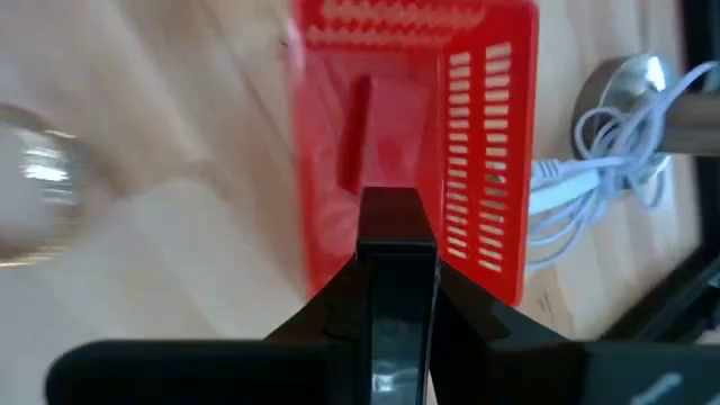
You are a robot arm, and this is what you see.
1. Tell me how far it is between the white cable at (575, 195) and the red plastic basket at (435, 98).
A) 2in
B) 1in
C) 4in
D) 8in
C
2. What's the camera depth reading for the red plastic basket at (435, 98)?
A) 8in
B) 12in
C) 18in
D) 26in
A
